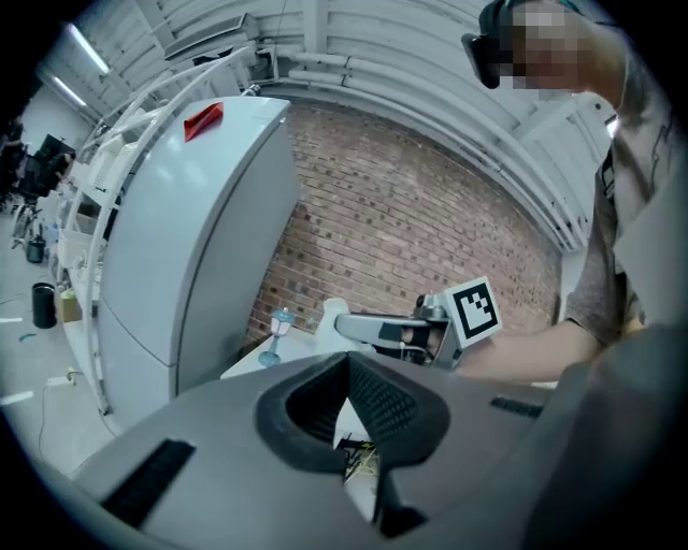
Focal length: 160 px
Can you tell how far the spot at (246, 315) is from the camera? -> The estimated depth of the spot at (246, 315) from the camera is 75.1 cm.
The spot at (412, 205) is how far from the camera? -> Looking through the camera, the spot at (412, 205) is about 100.2 cm away.
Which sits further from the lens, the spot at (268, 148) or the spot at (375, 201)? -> Between the spot at (375, 201) and the spot at (268, 148), the more distant from the lens is the spot at (375, 201).
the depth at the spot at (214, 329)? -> The range from the camera to the spot at (214, 329) is 48.7 cm.
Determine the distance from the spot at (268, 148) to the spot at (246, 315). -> The distance separating the spot at (268, 148) and the spot at (246, 315) is roughly 74.6 cm.
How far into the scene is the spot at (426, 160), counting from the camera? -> The spot at (426, 160) lies at roughly 105.0 cm from the camera.
